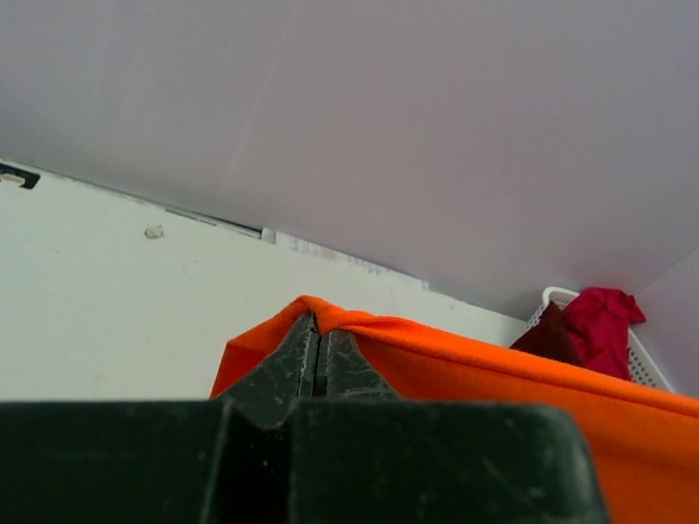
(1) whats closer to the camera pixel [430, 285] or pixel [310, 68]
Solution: pixel [310, 68]
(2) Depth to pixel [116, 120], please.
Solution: 0.607m
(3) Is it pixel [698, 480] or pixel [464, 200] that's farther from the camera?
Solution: pixel [464, 200]
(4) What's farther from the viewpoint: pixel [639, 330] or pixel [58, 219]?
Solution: pixel [639, 330]
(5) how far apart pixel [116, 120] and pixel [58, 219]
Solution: 0.150m
